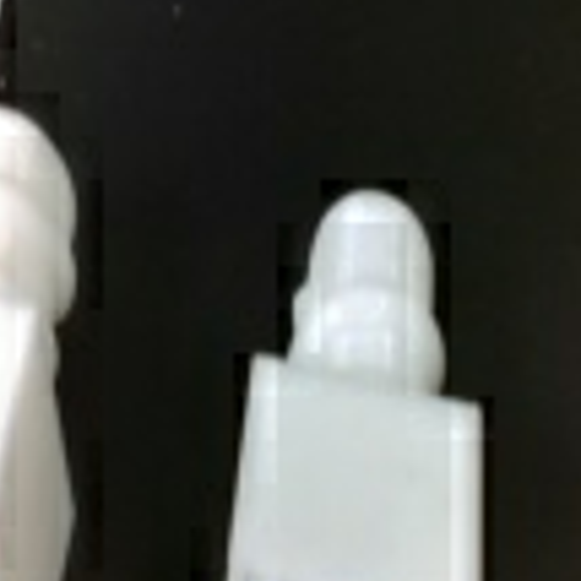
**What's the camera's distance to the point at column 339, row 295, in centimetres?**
12.2 cm

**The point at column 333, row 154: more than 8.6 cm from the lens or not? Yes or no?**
yes

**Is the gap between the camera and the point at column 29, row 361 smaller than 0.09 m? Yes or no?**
no

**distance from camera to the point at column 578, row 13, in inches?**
7.4 in

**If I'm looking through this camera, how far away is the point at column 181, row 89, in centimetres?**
17.4 cm

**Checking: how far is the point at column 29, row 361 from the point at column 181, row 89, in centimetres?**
7.1 cm

